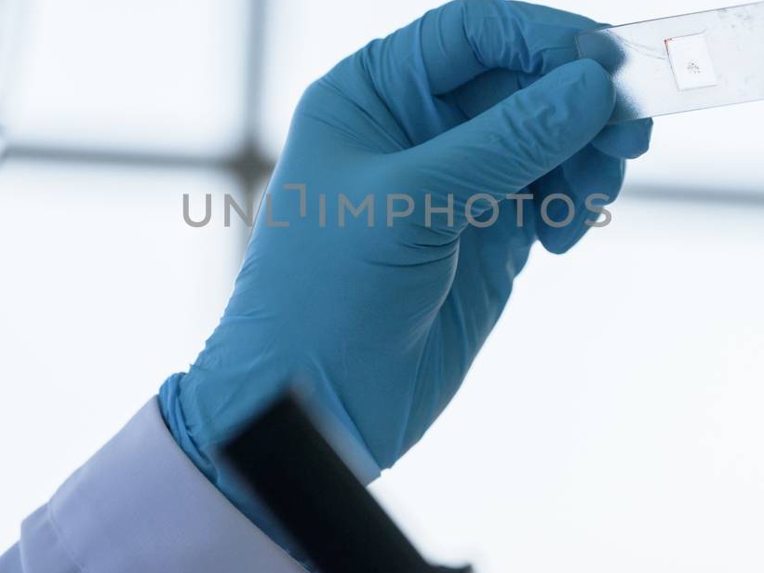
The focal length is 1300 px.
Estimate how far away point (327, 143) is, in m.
0.397
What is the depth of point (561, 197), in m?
0.415
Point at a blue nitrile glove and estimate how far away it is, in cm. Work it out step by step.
Pixel: (410, 264)
Edges: (205, 473), (571, 14)
Apparent size = sqrt((571 - 205)**2 + (473 - 14)**2) = 587 px
Physical size ~ 17.3 cm
Distance = focal length * physical size / apparent size = 1300 * 17.3 / 587 = 38.3 cm
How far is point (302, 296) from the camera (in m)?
0.373
